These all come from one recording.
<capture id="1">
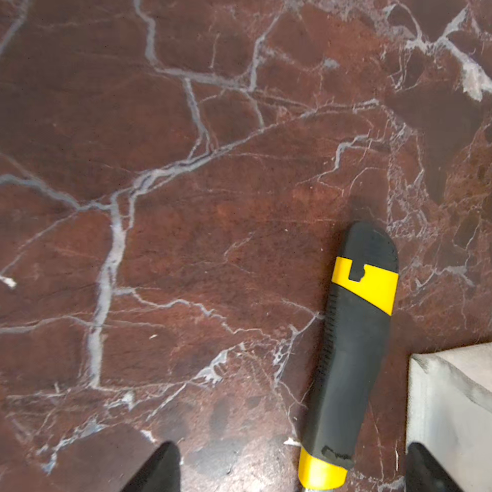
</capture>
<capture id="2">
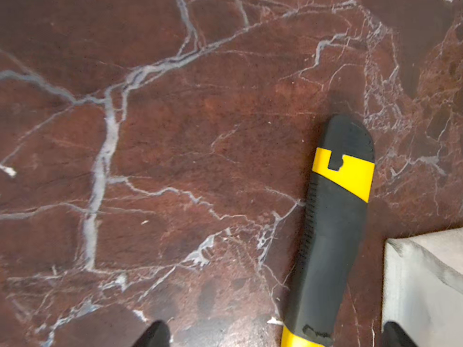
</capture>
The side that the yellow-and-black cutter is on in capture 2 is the right.
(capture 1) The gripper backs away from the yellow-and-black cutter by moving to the left.
